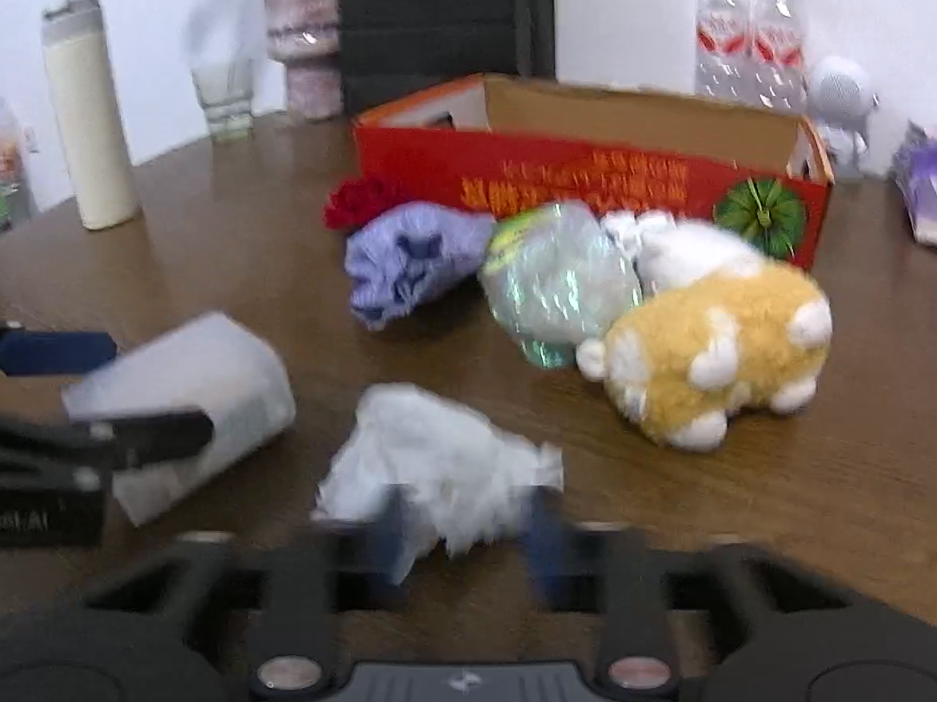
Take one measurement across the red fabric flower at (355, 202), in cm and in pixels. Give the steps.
Actual span ≈ 5.5 cm
Edges: (323, 220), (392, 182)
Span in pixels = √((392 - 323)² + (220 - 182)²) = 79 px
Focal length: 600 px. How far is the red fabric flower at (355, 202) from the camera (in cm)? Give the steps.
Distance from the camera = focal length × actual span / span in pixels = 600 × 5.5 / 79 = 41.8 cm
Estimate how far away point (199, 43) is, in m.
0.910
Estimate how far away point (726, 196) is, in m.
0.317
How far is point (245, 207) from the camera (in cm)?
47.9
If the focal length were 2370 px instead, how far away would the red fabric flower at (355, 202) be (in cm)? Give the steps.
Distance from the camera = focal length × actual span / span in pixels = 2370 × 5.5 / 79 = 165.0 cm
